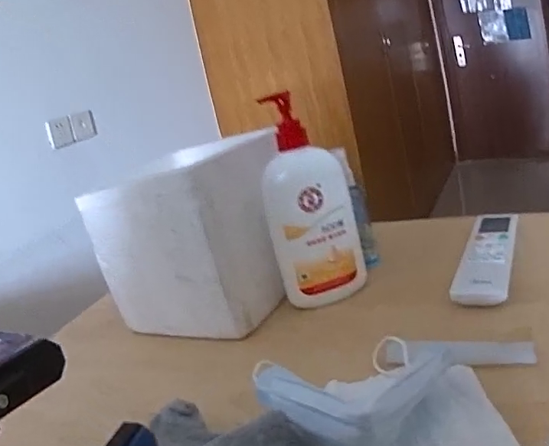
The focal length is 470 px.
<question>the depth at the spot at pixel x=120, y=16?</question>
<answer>~1.52 m</answer>
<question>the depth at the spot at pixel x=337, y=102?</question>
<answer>~1.75 m</answer>
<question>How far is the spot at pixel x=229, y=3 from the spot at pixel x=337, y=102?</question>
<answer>~0.62 m</answer>
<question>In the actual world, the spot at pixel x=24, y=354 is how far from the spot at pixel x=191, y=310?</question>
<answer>~0.27 m</answer>
